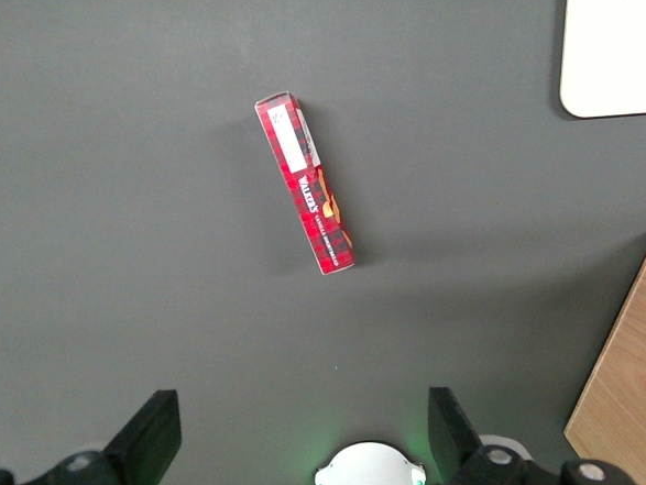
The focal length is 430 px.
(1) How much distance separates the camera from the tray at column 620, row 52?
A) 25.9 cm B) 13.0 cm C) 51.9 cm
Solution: C
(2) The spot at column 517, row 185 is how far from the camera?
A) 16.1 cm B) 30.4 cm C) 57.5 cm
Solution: C
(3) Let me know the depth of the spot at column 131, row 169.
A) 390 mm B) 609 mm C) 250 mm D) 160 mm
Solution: B
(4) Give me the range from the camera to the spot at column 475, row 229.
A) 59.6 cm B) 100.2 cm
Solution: A
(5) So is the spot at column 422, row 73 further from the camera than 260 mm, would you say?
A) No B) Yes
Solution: B
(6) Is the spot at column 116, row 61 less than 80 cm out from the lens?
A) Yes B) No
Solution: A
